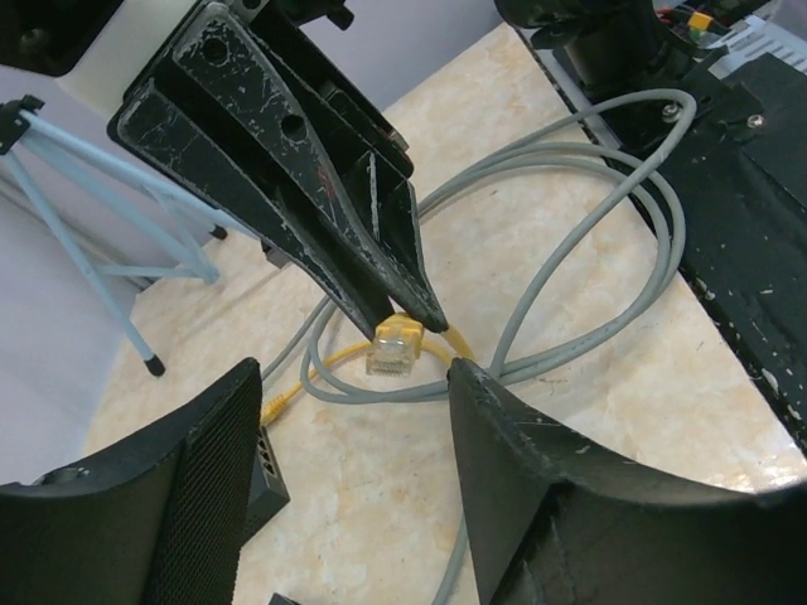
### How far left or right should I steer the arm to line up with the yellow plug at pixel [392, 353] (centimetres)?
right by 1.1 cm

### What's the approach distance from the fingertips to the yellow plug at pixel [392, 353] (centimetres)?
0.8 cm

